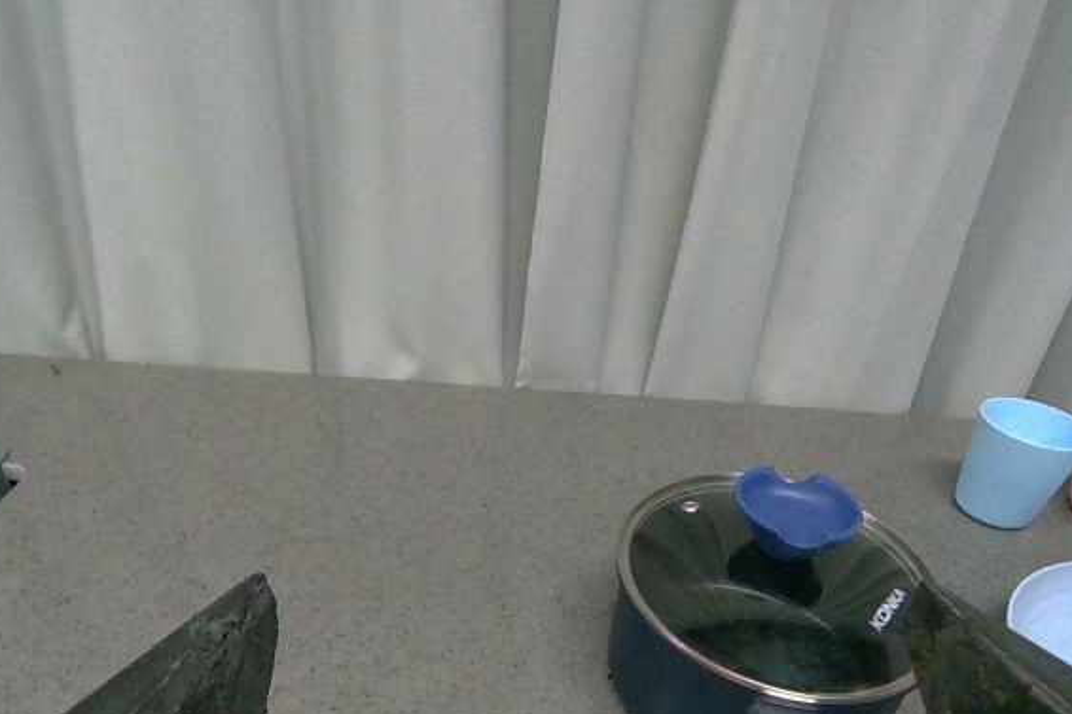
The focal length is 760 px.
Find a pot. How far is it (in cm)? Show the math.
Pixel: (758, 665)
Endpoints: (610, 670), (897, 706)
Size in pixels = sqrt((897 - 610)**2 + (706 - 670)**2) = 289 px
Actual size ~ 14.3 cm
Distance from the camera = focal length * actual size / size in pixels = 760 * 14.3 / 289 = 37.6 cm
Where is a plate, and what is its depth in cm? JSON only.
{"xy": [1067, 605], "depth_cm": 51.1}
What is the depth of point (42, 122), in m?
0.631
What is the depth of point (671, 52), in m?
0.577
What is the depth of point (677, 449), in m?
0.659
